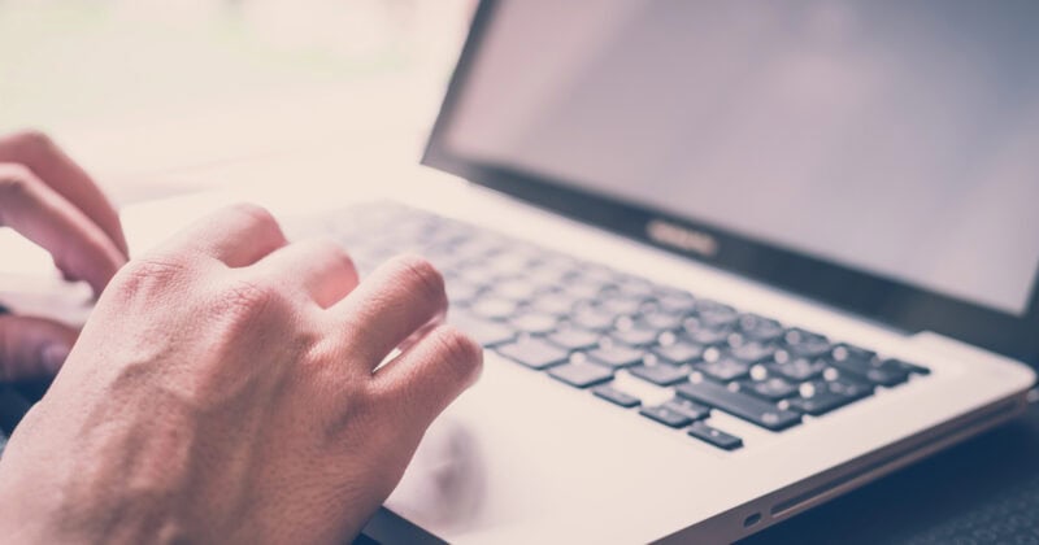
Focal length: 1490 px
- What's the distance to the black keyboard from the camera position, in cm?
- 51.4 cm
